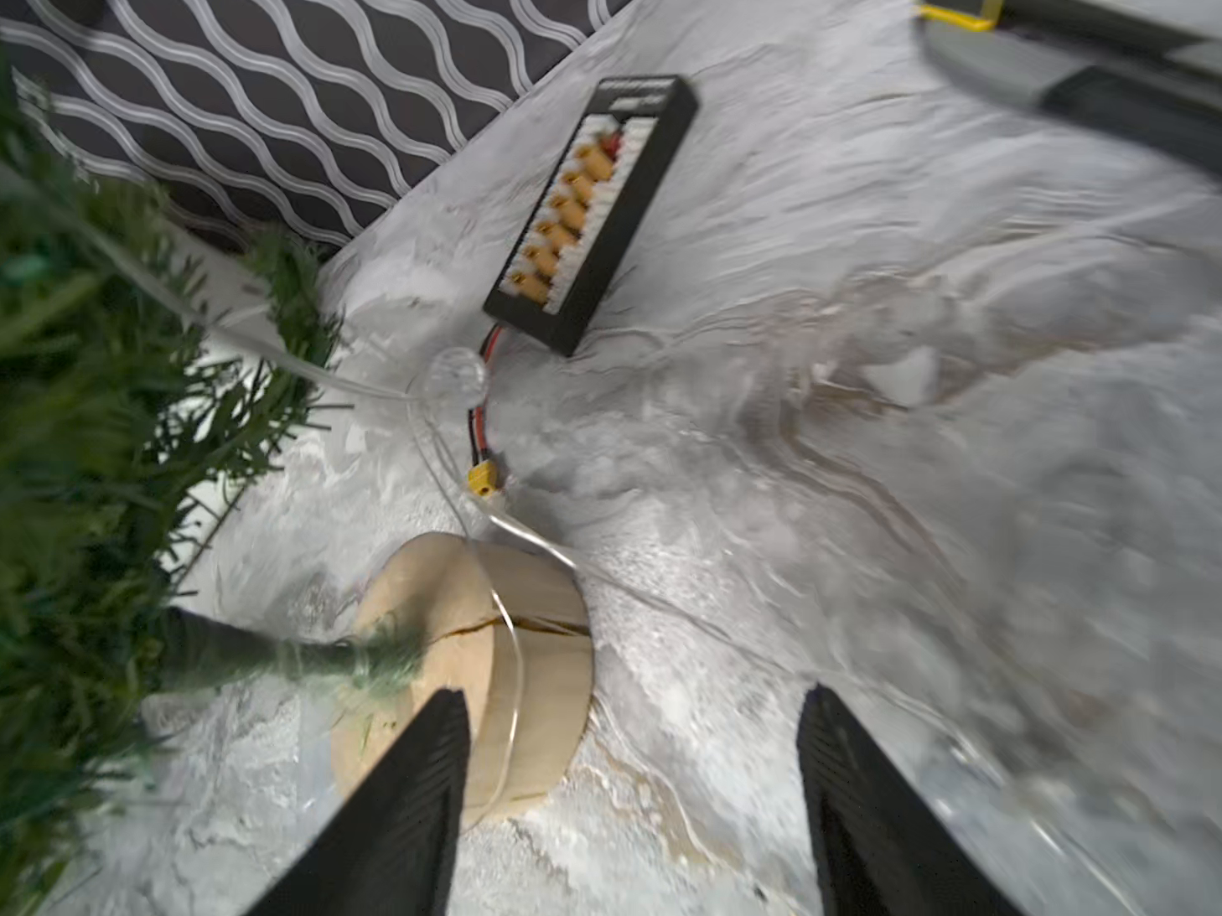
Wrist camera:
Of the black connector board and the utility knife, nearest the camera position is the utility knife.
From one end to the other, the black connector board is roughly 14.2cm.
